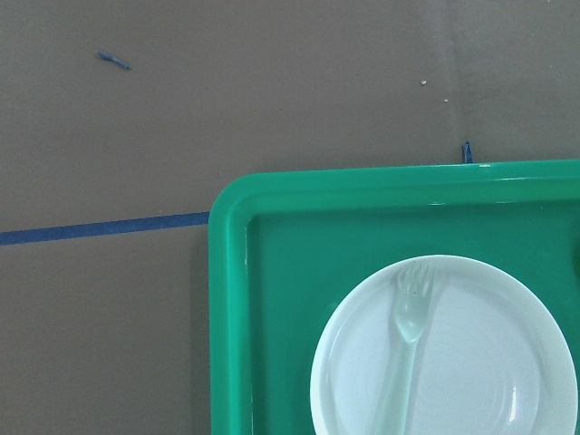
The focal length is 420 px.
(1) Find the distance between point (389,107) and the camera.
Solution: 342mm
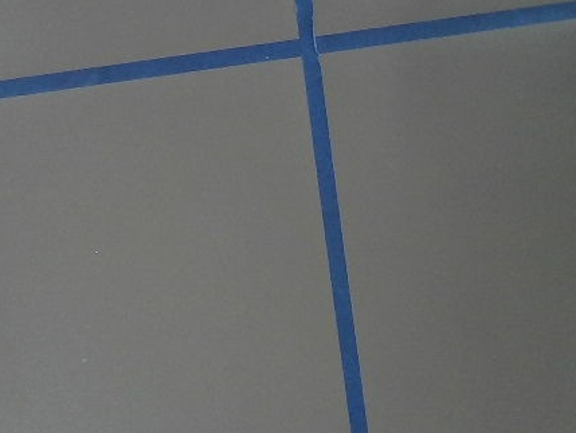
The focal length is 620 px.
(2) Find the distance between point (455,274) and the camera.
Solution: 376mm
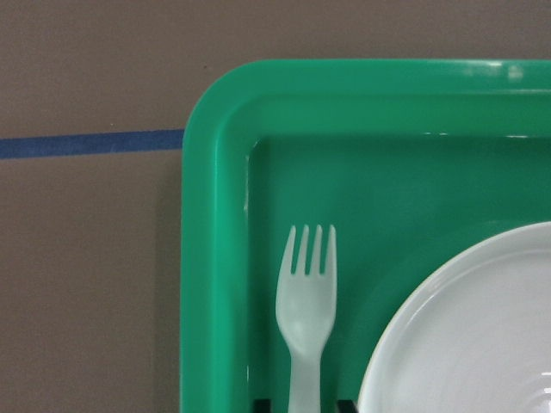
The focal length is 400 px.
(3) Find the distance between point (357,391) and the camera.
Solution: 186mm
